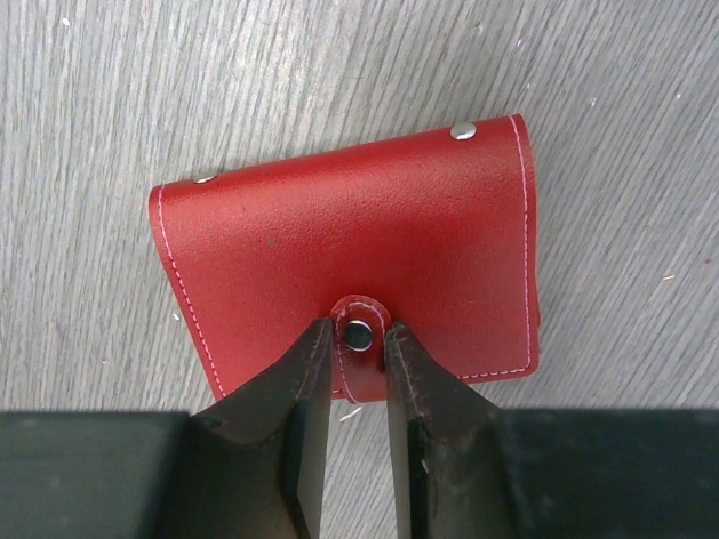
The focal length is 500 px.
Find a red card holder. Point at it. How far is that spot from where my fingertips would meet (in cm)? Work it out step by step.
Where the fingertips would meet: at (356, 331), depth: about 14.9 cm
Red card holder: at (374, 233), depth: about 13.3 cm
Forward = object depth - fingertip depth = 13.3 - 14.9 = -1.6 cm
Right of the fingertips: about 0.5 cm
Down from the fingertips: about -2.8 cm
Total distance = sqrt(forward^2 + right^2 + down^2) = sqrt((-1.6)^2 + 0.5^2 + (-2.8)^2) = 3.3 cm
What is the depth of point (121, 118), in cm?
14.5
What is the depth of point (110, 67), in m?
0.140
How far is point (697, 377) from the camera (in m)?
0.168
